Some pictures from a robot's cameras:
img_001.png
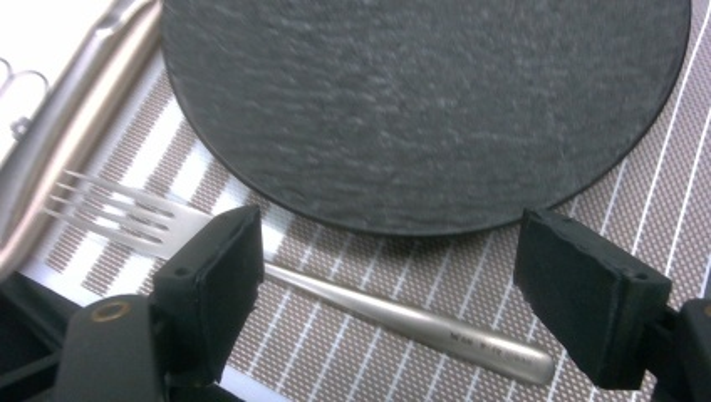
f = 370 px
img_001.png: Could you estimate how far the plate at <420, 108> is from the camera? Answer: around 14.5 cm
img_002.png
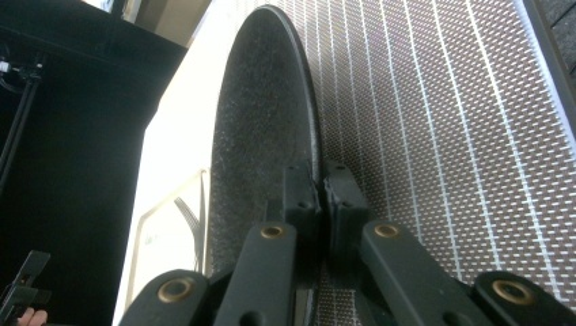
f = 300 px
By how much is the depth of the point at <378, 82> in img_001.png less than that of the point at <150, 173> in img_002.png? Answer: 46.4 cm
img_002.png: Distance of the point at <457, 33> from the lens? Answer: around 12.3 cm
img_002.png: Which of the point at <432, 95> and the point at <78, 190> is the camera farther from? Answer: the point at <78, 190>
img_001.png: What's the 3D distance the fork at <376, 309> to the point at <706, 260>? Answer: around 12.6 cm
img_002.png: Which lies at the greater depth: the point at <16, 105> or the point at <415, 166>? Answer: the point at <16, 105>
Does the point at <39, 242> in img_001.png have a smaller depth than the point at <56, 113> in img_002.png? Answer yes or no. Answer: yes
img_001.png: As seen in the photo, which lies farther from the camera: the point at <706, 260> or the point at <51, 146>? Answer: the point at <51, 146>
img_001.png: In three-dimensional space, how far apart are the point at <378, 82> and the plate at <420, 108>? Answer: around 2.0 cm
